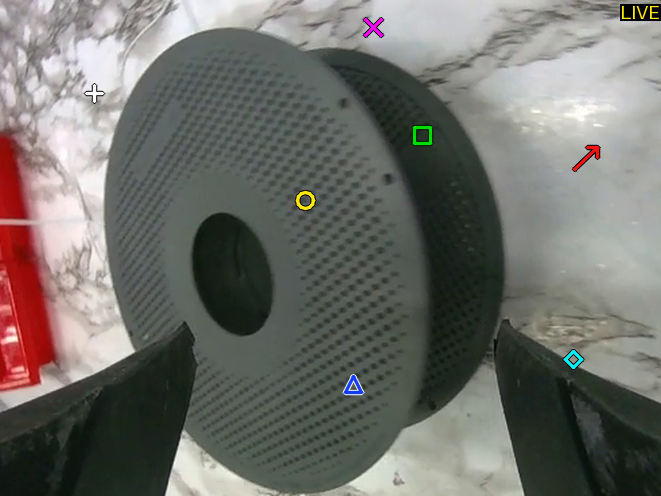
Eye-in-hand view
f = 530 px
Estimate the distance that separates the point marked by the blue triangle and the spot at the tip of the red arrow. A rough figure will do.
12 centimetres
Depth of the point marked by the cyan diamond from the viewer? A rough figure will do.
21 centimetres
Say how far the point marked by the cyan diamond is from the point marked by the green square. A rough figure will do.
11 centimetres
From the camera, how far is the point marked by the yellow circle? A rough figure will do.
20 centimetres
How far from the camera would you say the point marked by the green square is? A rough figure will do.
23 centimetres
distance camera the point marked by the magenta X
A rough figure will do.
24 centimetres
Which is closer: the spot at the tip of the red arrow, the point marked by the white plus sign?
the spot at the tip of the red arrow
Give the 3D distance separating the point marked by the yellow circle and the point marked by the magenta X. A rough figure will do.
10 centimetres
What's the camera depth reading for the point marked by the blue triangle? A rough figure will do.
19 centimetres
